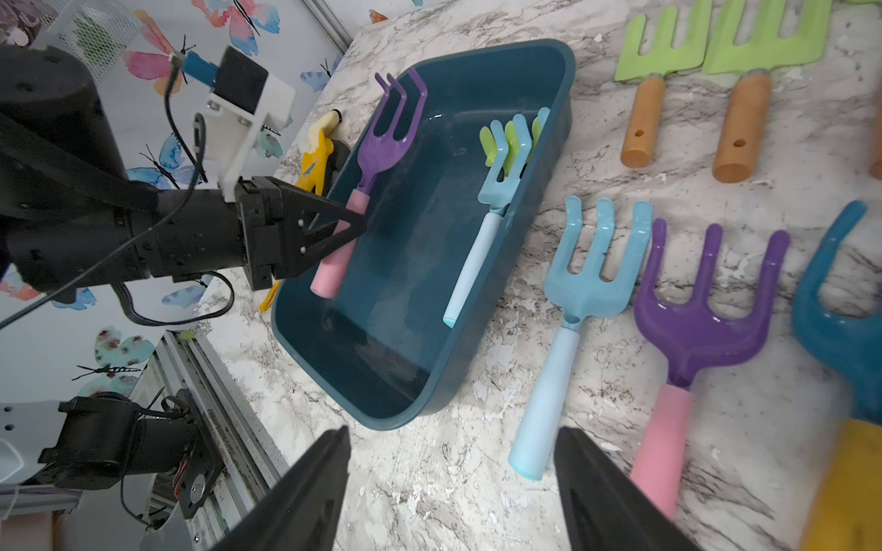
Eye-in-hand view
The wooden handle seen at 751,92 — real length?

Roughly 84 millimeters

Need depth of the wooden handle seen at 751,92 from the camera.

Roughly 226 millimeters

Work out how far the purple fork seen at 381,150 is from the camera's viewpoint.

Roughly 299 millimeters

